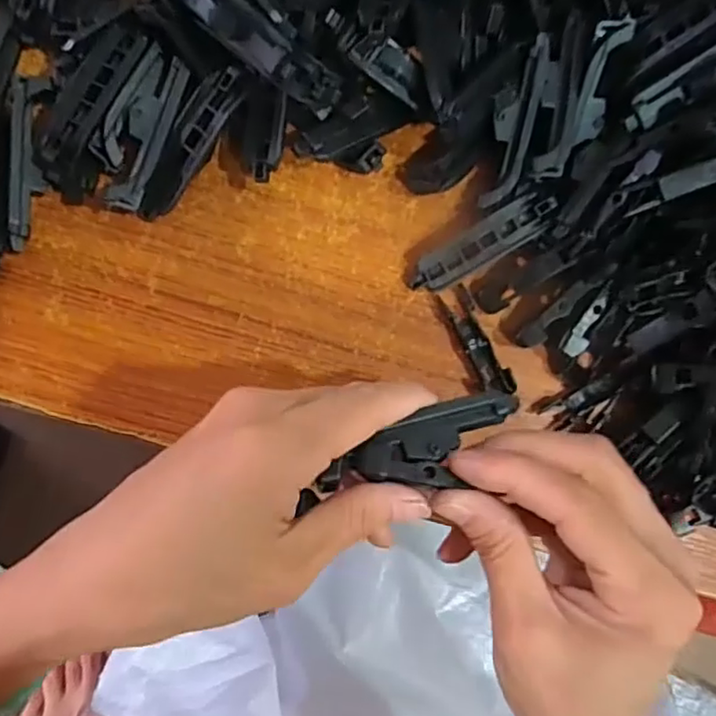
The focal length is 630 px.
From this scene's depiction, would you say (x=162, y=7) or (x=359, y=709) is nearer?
(x=162, y=7)

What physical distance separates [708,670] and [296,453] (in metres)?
1.01

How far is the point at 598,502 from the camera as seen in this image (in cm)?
19.3

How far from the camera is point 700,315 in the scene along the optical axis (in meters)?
0.26

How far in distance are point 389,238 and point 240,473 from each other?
0.16 m

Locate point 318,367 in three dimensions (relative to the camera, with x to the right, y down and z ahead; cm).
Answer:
(-1.8, 0.4, 28.3)

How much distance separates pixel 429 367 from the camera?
0.29 m

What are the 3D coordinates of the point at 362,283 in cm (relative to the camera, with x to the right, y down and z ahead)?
(0.2, -3.5, 29.1)

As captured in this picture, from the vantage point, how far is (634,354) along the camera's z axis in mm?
281

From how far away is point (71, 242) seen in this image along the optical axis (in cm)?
27.7

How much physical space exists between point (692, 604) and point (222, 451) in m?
0.14

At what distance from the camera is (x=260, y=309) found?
0.929ft

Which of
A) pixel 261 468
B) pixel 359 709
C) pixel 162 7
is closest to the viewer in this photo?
pixel 261 468

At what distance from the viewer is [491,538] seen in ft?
0.67

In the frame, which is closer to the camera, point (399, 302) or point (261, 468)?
point (261, 468)

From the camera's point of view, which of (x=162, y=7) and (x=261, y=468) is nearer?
(x=261, y=468)

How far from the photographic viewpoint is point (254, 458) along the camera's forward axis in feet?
0.57

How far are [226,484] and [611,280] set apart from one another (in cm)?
19.6

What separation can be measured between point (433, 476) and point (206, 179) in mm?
170

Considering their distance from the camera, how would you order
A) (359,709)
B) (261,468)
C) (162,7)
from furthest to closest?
1. (359,709)
2. (162,7)
3. (261,468)

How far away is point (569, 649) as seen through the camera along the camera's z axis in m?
0.19

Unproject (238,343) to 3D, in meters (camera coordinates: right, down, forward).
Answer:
(-0.053, -0.006, 0.281)

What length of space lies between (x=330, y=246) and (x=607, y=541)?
0.17 m
